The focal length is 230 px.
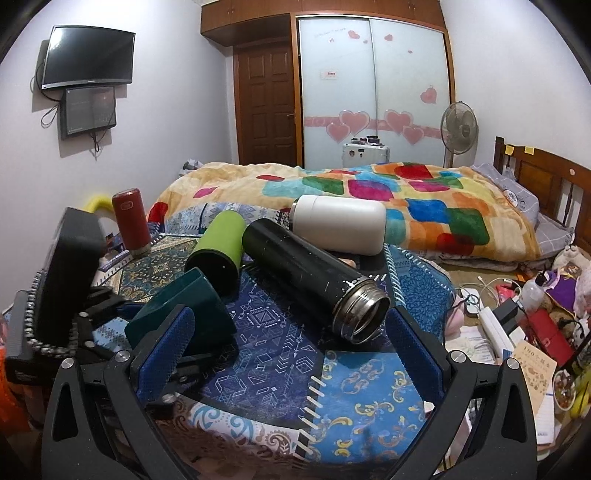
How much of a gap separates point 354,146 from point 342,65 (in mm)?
879

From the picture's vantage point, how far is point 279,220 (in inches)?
23.72

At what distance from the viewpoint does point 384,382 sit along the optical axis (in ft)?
0.50

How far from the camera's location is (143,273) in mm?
313

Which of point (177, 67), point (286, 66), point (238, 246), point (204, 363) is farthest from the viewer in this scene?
point (286, 66)

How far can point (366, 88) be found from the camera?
163.0cm

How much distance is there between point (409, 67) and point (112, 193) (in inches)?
102.47

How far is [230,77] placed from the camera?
229.3 centimetres

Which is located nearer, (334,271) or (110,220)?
(334,271)

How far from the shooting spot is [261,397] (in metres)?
0.15

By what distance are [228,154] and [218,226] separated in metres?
2.73

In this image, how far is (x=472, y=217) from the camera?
0.57 metres

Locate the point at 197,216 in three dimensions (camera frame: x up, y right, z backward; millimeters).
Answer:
(82, -268, -625)

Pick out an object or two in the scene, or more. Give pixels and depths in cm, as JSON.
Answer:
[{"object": "white flask", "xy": [340, 225], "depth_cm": 30.4}, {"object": "black flask", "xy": [314, 281], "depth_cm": 19.9}, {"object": "green tumbler", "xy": [218, 251], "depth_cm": 24.1}, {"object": "cloth-covered table", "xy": [369, 391], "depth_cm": 14.6}, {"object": "red bottle", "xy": [131, 222], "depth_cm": 33.3}]

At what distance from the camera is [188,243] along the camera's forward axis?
16.14 inches

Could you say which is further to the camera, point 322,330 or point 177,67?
point 177,67

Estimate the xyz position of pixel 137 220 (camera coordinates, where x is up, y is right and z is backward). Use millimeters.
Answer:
(44, -272, -343)

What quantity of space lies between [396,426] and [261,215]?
0.55 meters
